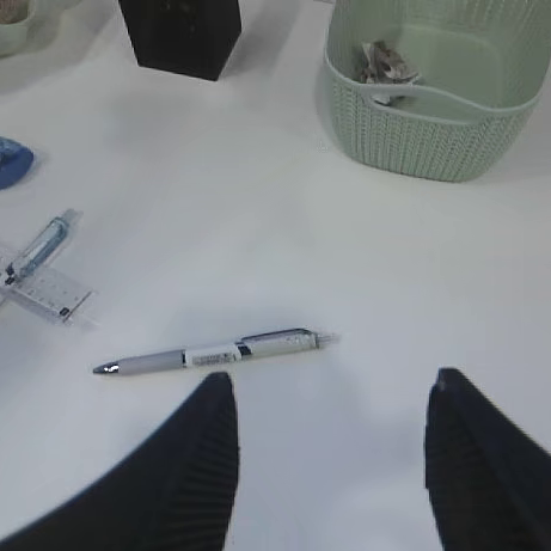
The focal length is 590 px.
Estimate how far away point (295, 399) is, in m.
0.363
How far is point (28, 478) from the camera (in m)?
0.335
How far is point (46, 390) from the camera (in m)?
0.361
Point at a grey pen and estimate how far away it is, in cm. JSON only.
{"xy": [214, 354], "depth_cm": 36.8}
